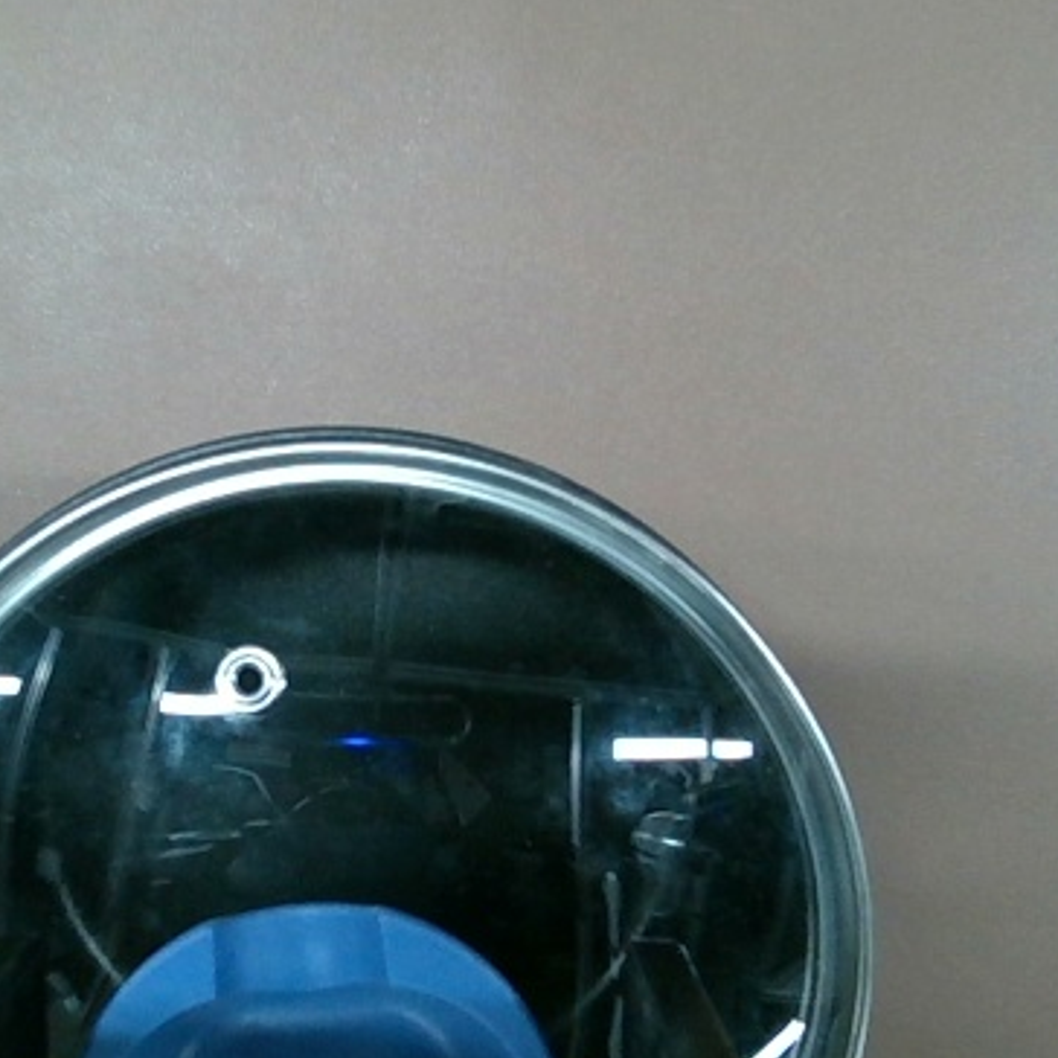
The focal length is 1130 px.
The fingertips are 11 cm off the table.
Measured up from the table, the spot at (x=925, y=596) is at 0 cm.
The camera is 27 cm above the table.
